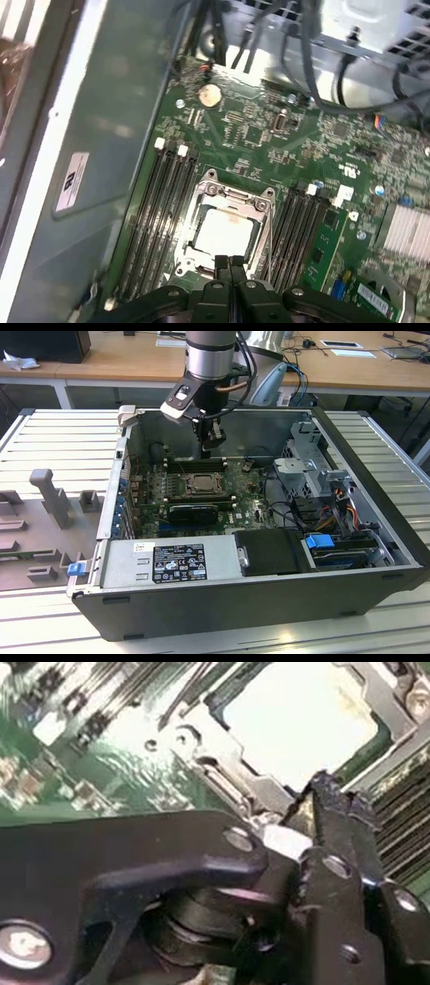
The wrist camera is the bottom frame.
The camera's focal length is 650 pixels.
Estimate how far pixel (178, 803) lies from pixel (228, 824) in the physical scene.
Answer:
0.133 meters
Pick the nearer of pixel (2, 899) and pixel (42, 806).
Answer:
Pixel (2, 899)
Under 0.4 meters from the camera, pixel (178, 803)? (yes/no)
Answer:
Yes
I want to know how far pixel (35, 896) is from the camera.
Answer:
0.079 meters
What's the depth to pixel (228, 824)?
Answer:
0.119 meters
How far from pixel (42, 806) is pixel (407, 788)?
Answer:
0.138 meters
